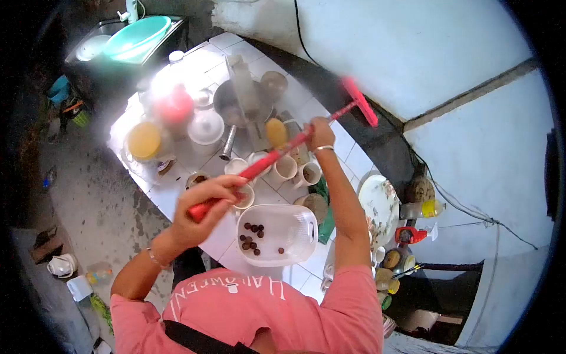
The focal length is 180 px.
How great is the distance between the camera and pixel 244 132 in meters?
0.57

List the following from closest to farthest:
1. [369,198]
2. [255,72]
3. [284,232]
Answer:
1. [284,232]
2. [255,72]
3. [369,198]

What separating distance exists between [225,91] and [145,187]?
0.41 m

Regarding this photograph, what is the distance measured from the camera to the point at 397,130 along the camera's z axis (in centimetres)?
103.8

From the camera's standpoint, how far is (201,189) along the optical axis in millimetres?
217

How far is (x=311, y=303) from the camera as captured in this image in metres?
0.22

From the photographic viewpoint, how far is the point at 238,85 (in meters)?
0.53

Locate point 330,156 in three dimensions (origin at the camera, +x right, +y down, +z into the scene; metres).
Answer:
(0.119, -0.045, 0.428)

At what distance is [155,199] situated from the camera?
0.44m

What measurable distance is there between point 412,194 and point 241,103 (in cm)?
99.7

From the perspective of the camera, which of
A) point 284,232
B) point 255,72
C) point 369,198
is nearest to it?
point 284,232

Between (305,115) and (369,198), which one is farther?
(369,198)

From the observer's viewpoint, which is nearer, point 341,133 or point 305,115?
point 305,115

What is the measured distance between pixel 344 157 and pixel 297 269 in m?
0.50

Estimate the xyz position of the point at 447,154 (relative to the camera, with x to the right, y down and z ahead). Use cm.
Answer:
(116.3, -14.3, 86.1)

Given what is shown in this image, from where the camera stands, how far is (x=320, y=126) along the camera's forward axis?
0.43m

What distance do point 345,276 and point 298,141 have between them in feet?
0.93

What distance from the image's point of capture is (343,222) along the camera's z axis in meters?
0.36

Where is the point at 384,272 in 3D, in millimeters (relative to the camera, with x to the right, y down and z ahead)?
(428, 406, 584)

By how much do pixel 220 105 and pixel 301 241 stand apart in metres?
0.51

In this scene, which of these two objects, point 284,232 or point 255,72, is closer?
point 284,232

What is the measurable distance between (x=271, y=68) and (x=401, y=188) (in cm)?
92.9

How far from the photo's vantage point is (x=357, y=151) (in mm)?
798
